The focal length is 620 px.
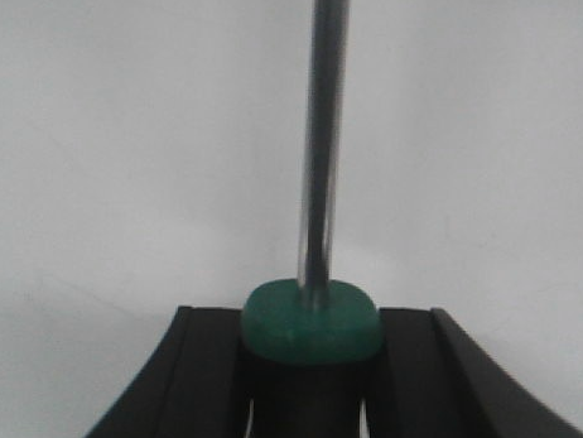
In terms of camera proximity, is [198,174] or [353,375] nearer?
[353,375]

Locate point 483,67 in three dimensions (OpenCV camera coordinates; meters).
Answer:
(0.039, -0.031, 0.126)

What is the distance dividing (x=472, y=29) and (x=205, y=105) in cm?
5.8

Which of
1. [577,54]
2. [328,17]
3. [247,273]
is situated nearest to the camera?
[328,17]

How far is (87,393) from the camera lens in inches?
6.42

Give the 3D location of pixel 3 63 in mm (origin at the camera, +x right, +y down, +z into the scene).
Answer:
(-64, -35, 141)

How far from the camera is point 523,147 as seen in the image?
0.427 feet

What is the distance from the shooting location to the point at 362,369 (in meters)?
0.096

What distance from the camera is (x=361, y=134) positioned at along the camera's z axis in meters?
0.132

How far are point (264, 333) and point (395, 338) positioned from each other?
0.020 m

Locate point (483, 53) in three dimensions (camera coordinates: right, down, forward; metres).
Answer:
(0.039, -0.034, 0.125)

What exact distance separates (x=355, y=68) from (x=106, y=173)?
61 millimetres

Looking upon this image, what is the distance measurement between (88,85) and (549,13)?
98mm

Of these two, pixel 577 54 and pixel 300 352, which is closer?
pixel 300 352

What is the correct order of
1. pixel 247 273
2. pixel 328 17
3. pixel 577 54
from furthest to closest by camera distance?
pixel 247 273
pixel 577 54
pixel 328 17

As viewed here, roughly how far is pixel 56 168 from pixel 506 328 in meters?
0.109

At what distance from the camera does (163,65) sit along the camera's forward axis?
0.441 feet

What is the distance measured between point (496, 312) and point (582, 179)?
0.035 m

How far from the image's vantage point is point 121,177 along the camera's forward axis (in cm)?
14.4

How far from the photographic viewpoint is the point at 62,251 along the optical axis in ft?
0.500

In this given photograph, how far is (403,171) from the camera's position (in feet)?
0.439

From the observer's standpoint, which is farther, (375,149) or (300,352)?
(375,149)

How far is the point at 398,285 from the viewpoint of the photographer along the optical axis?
0.463 feet
